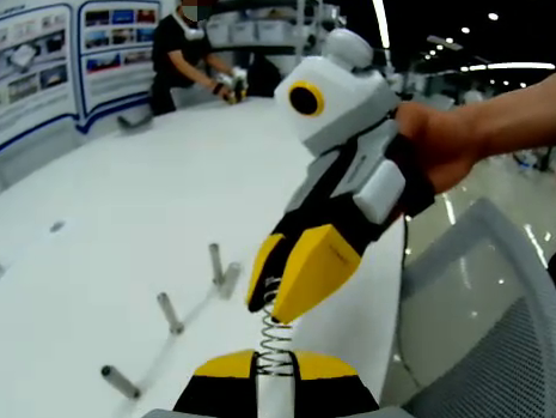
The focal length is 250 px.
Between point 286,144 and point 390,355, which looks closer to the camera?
point 390,355

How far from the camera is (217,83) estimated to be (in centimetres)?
135.4

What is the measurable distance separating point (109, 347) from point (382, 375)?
11.45 inches

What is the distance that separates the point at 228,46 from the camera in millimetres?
2165

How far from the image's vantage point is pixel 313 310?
27.1 cm

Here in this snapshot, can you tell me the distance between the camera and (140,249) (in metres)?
0.338

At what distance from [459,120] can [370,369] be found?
24.5 cm

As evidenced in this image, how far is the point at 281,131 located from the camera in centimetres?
90.8

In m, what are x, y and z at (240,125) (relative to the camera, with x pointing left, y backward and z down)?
(0.145, -0.972, -0.337)

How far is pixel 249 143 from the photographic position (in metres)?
0.773

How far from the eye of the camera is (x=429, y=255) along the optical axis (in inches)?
11.72

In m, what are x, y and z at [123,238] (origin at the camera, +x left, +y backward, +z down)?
(0.250, -0.356, 0.044)

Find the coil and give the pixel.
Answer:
(270, 340)

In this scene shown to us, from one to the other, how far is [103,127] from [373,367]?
2543 mm

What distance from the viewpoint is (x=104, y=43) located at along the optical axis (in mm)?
1490

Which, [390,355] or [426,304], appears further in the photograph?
[426,304]

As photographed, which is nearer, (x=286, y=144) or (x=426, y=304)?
(x=426, y=304)

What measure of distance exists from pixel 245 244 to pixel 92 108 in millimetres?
2264
